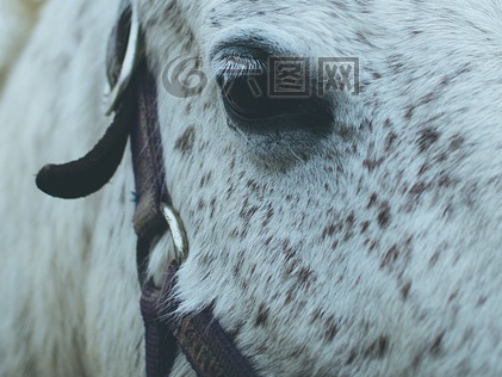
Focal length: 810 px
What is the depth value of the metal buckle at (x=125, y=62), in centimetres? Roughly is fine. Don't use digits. Thirty-four centimetres
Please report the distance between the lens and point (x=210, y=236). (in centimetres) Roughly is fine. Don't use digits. Thirty centimetres
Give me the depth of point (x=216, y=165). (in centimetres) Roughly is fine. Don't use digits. Thirty centimetres
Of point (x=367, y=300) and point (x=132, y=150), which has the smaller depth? Point (x=367, y=300)
